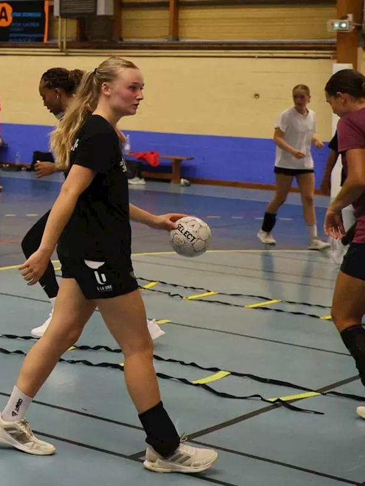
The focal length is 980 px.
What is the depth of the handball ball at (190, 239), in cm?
531.6
